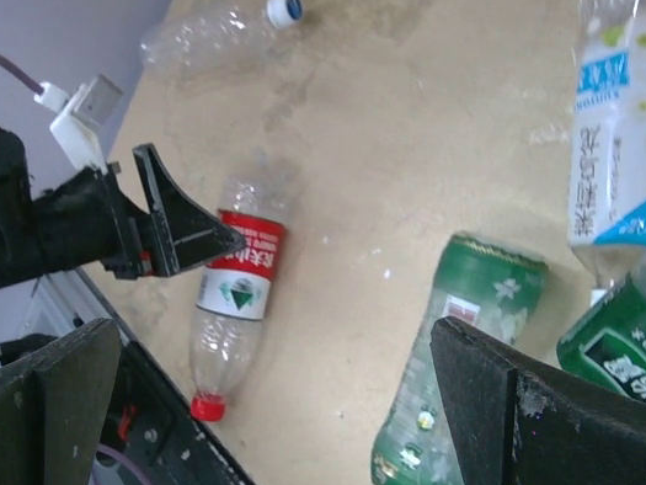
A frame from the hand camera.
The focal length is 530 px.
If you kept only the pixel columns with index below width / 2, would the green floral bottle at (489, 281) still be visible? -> no
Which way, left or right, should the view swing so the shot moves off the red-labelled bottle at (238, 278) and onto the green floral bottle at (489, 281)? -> right
